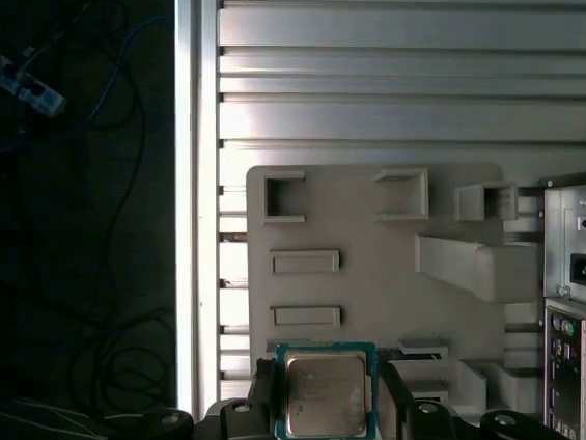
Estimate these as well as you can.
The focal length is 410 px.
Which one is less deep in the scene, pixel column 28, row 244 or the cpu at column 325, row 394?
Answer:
the cpu at column 325, row 394
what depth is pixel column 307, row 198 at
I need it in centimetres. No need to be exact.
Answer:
about 35 centimetres
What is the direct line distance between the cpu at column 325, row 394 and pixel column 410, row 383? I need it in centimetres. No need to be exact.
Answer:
about 22 centimetres
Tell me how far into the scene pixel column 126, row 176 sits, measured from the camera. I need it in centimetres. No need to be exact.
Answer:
about 119 centimetres
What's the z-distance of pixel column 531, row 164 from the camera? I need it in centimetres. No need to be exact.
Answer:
about 35 centimetres
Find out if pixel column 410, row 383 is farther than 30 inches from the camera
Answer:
nope
